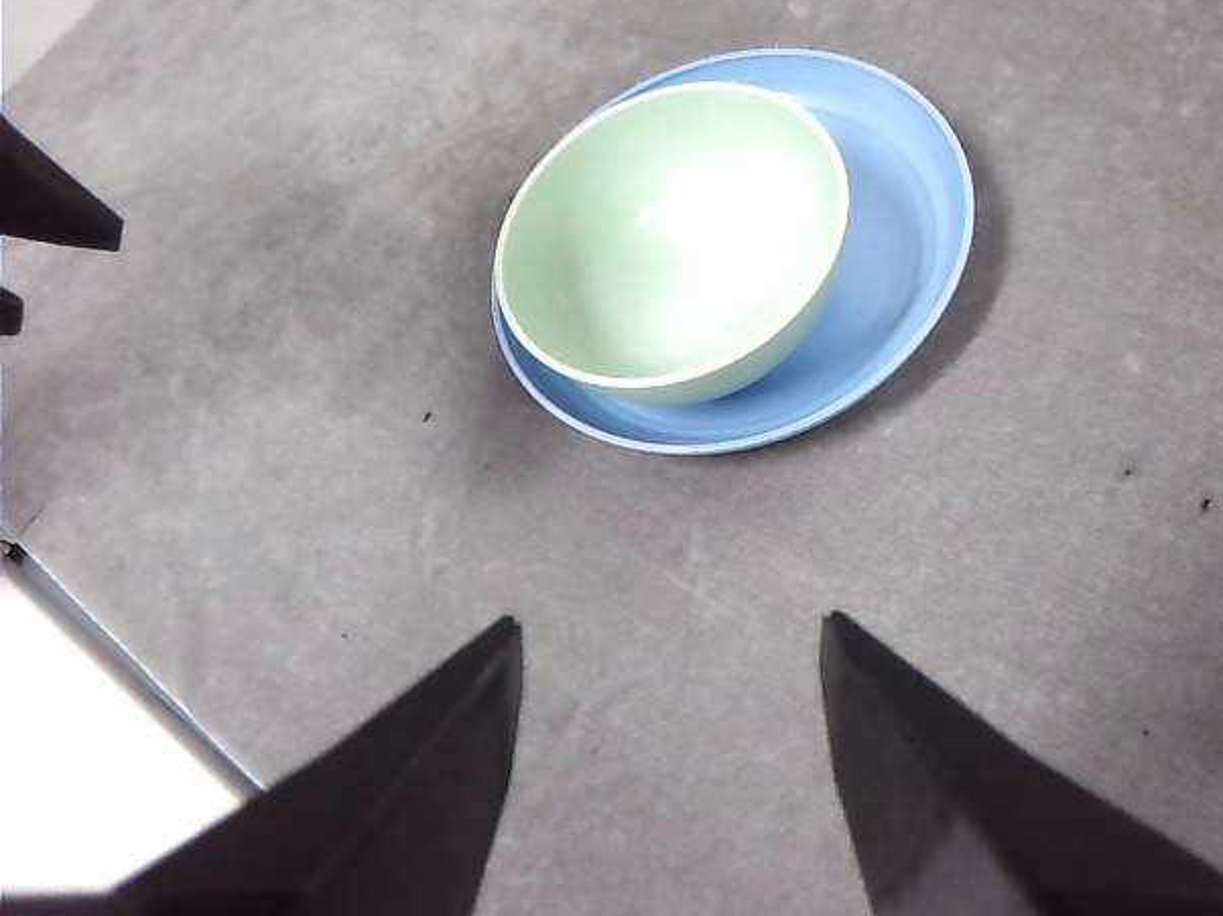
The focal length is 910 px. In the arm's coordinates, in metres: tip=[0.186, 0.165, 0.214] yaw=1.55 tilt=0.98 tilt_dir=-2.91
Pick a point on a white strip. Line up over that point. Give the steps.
White strip: pixel (84, 754)
Going straight down, the gripper lands at: (882, 846)
Error right in the picture ≈ -0.315 m
Error up in the picture ≈ 0.041 m
Picture right, in the arm's axes = (cos(yaw), sin(yaw)) = (cos(1.55), sin(1.55)) = (0.021, 1.000)
Picture up, in the arm's axes = (-sin(yaw), cos(yaw)) = (-1.000, 0.021)
Move = error right × picture right + error up × picture up = -0.315 × (0.021, 1.000) + 0.041 × (-1.000, 0.021) = (-0.048, -0.314) m
Goal = tip + move = (0.186, 0.165) + (-0.048, -0.314) = (0.138, -0.149) m
Distance to move = √((-0.048)² + (-0.314)²) = 0.318 m
Already lined up (within 0.02 m)? 0.318 ≥ 0.02, so no
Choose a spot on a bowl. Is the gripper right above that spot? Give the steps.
Bowl: pixel (671, 234)
Going straight down, the gripper lands at: (882, 846)
Error right in the picture ≈ -0.059 m
Error up in the picture ≈ 0.240 m
Picture right, in the arm's axes = (cos(yaw), sin(yaw)) = (cos(1.55), sin(1.55)) = (0.021, 1.000)
Picture up, in the arm's axes = (-sin(yaw), cos(yaw)) = (-1.000, 0.021)
Move = error right × picture right + error up × picture up = -0.059 × (0.021, 1.000) + 0.240 × (-1.000, 0.021) = (-0.241, -0.054) m
Goal = tip + move = (0.186, 0.165) + (-0.241, -0.054) = (-0.055, 0.111) m
Distance to move = √((-0.241)² + (-0.054)²) = 0.247 m
Lined up (within 0.02 m)? 0.247 ≥ 0.02, so no
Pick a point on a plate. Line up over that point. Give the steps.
Plate: pixel (915, 206)
Going straight down, the gripper lands at: (882, 846)
Error right in the picture ≈ 0.042 m
Error up in the picture ≈ 0.235 m
Picture right, in the arm's axes = (cos(yaw), sin(yaw)) = (cos(1.55), sin(1.55)) = (0.021, 1.000)
Picture up, in the arm's axes = (-sin(yaw), cos(yaw)) = (-1.000, 0.021)
Move = error right × picture right + error up × picture up = 0.042 × (0.021, 1.000) + 0.235 × (-1.000, 0.021) = (-0.234, 0.047) m
Goal = tip + move = (0.186, 0.165) + (-0.234, 0.047) = (-0.048, 0.212) m
Distance to move = √((-0.234)² + 0.047²) = 0.239 m
Already lined up (within 0.02 m)? 0.239 ≥ 0.02, so no
